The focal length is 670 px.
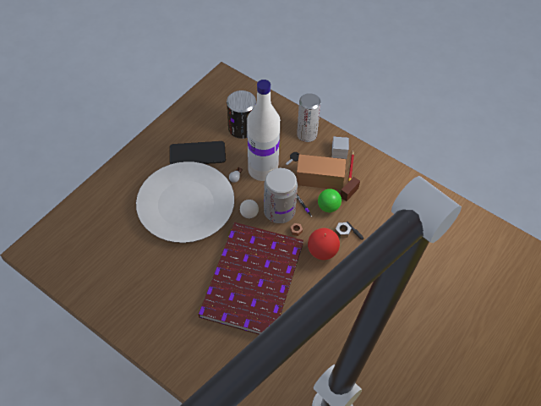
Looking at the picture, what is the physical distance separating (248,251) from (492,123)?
58.72 inches

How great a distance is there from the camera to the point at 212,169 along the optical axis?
1687 mm

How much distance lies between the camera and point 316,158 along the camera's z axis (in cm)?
166.1

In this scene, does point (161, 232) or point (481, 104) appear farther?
point (481, 104)

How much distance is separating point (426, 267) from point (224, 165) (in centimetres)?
55.9

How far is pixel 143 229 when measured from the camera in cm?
160.3

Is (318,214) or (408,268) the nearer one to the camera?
(408,268)

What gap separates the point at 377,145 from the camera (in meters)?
2.575

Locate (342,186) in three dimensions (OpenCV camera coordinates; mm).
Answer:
(178, -41, 1662)

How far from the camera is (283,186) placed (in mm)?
1521

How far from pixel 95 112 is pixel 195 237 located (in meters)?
1.267

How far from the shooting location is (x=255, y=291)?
4.906 ft

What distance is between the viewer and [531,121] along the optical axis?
8.707 feet

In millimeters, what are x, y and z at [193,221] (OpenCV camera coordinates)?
(-185, 43, 1614)

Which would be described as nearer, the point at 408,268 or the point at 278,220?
the point at 408,268

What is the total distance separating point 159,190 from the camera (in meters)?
1.659

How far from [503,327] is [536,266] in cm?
18.8
